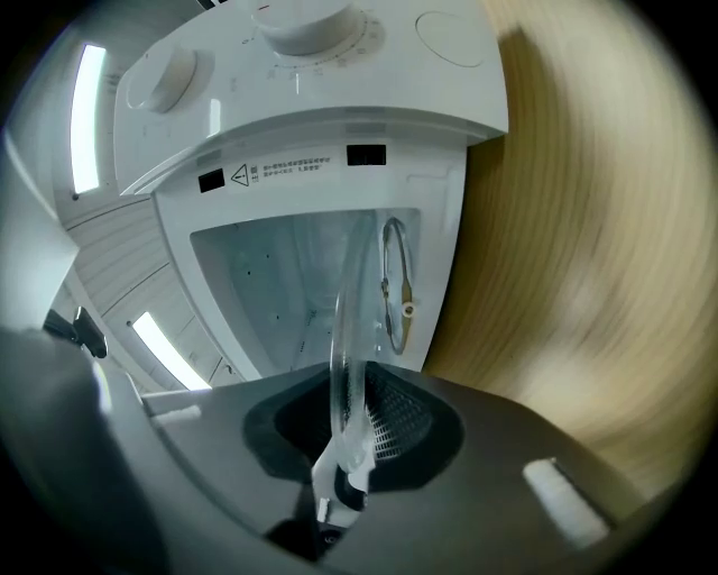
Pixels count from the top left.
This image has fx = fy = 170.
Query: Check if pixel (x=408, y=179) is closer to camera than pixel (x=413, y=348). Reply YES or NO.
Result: YES
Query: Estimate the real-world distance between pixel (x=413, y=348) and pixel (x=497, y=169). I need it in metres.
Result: About 0.171 meters, straight-line.
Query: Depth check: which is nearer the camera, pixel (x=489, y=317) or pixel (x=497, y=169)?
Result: Pixel (x=497, y=169) is closest.
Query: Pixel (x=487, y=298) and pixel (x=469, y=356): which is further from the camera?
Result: The more distant is pixel (x=469, y=356).
